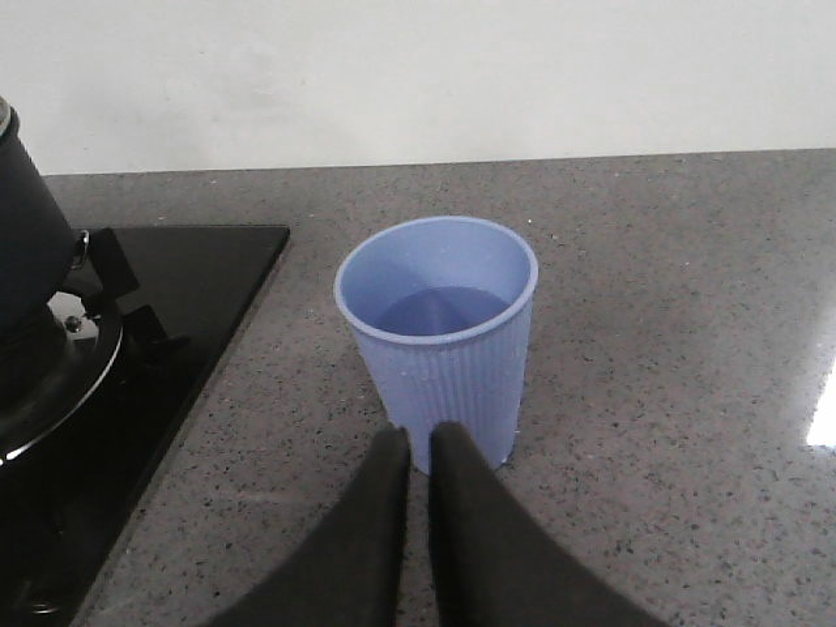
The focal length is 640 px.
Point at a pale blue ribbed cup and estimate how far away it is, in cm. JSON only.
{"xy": [434, 294], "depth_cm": 30.6}
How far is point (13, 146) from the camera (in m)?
0.33
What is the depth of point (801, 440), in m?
0.30
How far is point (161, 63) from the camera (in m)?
0.54
